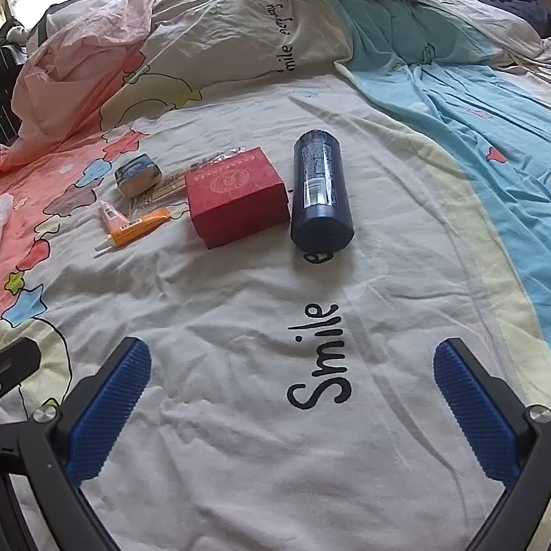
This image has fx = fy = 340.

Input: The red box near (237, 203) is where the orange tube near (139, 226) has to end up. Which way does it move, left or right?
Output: right
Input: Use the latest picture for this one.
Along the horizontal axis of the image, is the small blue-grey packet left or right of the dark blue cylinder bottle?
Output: left
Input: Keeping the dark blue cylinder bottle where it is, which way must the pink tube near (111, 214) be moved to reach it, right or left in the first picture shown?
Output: right
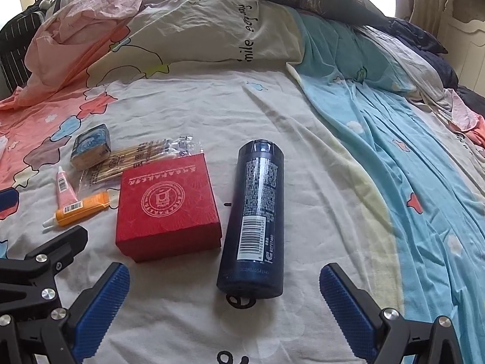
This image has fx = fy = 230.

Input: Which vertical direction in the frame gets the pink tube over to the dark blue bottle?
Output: down
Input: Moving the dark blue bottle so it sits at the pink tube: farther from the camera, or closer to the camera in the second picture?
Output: farther
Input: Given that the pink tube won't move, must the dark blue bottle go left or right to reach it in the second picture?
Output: left
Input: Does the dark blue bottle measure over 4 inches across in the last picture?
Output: nope
